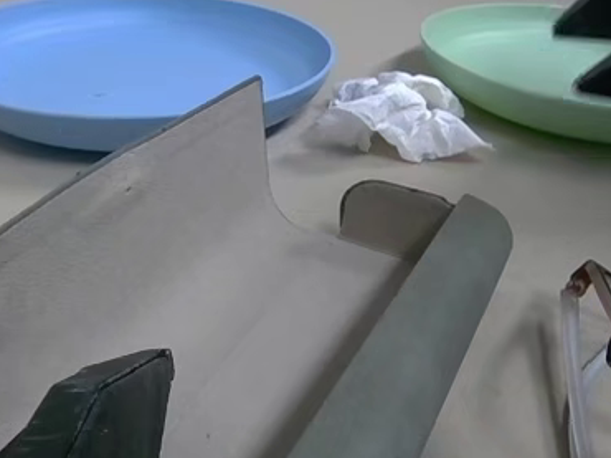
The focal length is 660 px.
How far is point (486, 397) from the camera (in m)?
0.178
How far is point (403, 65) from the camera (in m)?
0.406
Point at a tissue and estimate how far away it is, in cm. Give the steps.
Pixel: (408, 108)
Opposite edges: (332, 100), (472, 130)
Span in pixels = √((472 − 332)² + (130 − 100)²) = 143 px
True span ≈ 6.6 cm
Distance = focal length × true span ÷ span in pixels = 660 × 6.6 ÷ 143 = 30.5 cm
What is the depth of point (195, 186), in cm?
18.6
